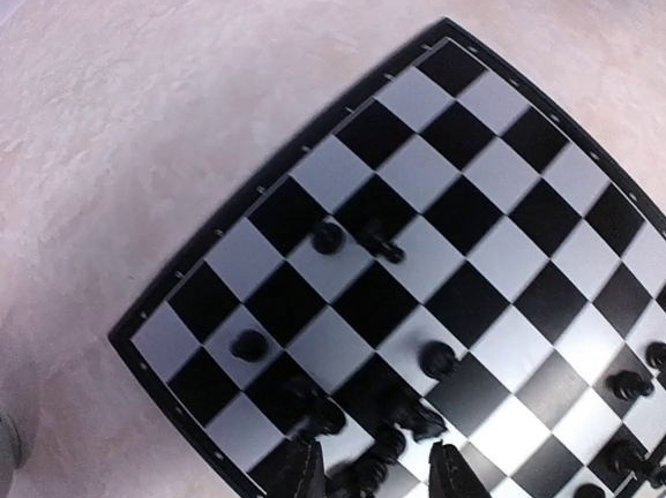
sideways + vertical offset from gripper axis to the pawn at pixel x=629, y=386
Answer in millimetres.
You'd move 135 mm right and 50 mm down.

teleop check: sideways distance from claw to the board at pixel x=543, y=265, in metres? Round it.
From here, 0.09 m right.

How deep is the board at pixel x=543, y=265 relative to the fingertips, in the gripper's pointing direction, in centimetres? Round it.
The board at pixel x=543, y=265 is 11 cm ahead.

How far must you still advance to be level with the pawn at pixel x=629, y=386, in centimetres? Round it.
7 cm.

